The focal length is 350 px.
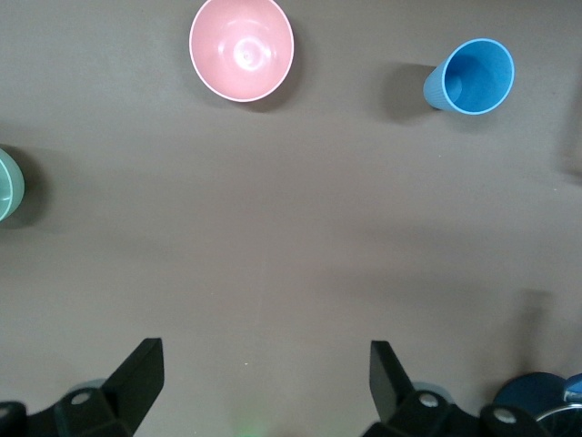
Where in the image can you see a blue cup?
(470,75)

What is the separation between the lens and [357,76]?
50.3 cm

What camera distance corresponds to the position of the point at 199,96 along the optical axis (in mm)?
515

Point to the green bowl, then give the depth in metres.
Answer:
(7, 185), 0.525 metres

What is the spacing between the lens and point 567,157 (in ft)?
1.716

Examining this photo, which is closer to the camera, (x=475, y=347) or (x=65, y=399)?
(x=65, y=399)

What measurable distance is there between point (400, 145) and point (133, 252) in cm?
45.6

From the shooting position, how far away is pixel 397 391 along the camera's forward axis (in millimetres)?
113

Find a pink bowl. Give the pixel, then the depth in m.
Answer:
(241,47), 0.488 m

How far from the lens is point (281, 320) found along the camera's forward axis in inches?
23.52

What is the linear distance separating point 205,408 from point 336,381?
0.247 meters

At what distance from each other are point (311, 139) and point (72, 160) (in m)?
0.372

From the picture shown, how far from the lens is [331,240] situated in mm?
562

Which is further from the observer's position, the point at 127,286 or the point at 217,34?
the point at 127,286

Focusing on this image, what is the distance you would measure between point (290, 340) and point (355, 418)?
7.88 inches

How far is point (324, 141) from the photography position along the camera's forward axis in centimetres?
52.6

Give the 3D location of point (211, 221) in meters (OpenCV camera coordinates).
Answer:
(-0.130, 0.003, 0.558)

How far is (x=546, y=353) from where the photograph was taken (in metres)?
0.601

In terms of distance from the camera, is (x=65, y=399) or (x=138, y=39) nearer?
(x=65, y=399)

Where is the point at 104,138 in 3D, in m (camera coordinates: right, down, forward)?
(-0.288, -0.124, 0.532)
